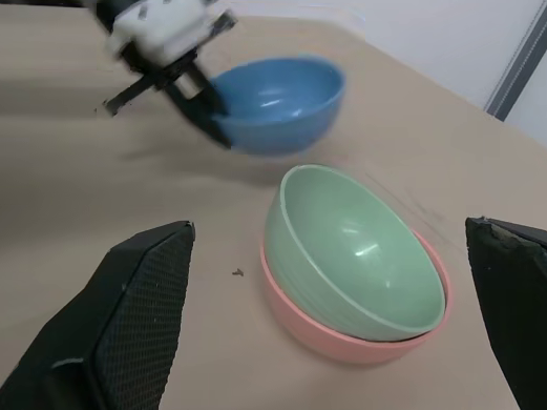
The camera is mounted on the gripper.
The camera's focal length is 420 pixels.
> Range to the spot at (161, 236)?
3.4 inches
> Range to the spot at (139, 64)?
12.1 inches
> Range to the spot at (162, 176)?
14.4 inches
